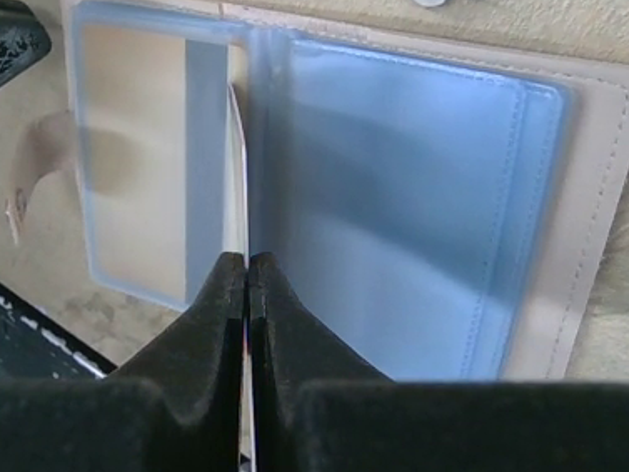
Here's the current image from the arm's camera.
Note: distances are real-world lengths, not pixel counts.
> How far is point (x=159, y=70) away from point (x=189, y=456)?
~15.2 centimetres
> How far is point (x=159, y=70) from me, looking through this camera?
~18.1 centimetres
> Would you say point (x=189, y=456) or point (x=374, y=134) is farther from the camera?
Point (x=374, y=134)
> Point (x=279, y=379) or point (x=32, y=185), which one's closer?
Point (x=279, y=379)
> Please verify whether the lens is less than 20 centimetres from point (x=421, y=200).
Yep
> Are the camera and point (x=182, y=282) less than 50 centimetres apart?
Yep
